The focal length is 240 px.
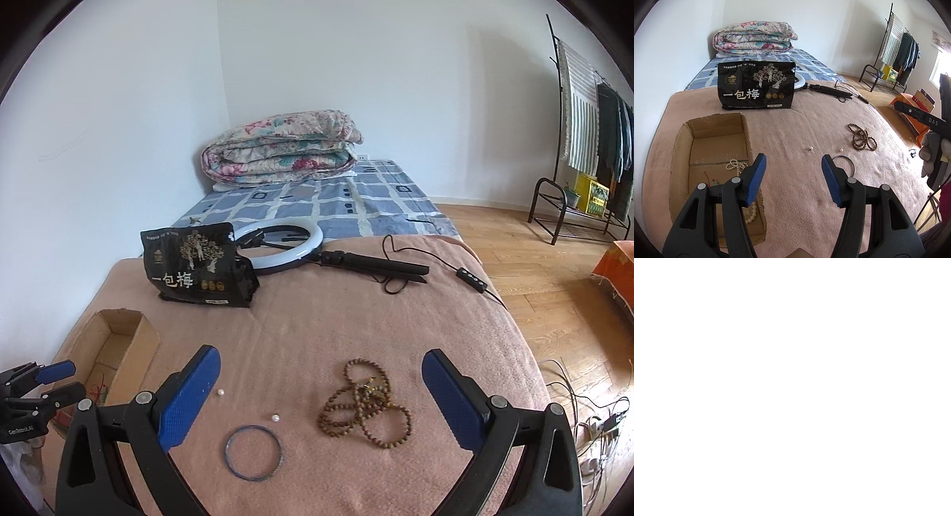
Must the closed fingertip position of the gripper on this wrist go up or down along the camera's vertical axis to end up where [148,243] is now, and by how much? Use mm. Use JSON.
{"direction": "up", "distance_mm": 100}

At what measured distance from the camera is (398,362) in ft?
0.981

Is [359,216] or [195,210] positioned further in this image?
[195,210]

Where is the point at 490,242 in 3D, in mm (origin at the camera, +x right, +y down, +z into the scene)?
(965, -188, 1118)

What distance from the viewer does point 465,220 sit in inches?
52.60

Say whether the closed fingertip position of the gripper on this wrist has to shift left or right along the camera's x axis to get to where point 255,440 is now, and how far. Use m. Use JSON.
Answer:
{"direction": "left", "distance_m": 0.075}

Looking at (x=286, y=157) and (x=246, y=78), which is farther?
(x=246, y=78)

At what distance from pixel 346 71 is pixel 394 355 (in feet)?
5.013

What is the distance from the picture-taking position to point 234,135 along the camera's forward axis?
922 millimetres

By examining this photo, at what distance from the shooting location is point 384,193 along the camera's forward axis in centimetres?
86.8

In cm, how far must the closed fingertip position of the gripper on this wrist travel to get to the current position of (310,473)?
18.5

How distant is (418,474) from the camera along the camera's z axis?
0.579ft

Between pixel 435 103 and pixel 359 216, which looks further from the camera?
pixel 435 103

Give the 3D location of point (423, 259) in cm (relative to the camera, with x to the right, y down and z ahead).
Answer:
(21.7, -3.5, 47.6)

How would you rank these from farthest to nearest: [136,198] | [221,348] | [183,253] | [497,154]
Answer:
[497,154]
[136,198]
[183,253]
[221,348]

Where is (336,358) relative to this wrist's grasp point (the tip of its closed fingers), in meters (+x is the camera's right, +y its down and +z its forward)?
(0.023, 0.075, 0.190)

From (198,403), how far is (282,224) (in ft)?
1.995

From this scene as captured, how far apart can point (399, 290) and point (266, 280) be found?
0.822 ft

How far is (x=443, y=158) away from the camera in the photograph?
1353 millimetres

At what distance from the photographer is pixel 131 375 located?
26.1 centimetres

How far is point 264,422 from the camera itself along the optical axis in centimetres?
24.9

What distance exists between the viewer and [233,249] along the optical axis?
369 mm

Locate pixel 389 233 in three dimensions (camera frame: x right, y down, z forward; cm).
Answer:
(18.2, -10.8, 60.1)

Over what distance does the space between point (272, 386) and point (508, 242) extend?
57.90 inches

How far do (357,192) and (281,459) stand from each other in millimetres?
844

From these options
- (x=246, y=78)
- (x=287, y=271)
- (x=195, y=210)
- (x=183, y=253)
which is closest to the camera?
(x=183, y=253)

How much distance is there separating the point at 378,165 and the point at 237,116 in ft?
3.125
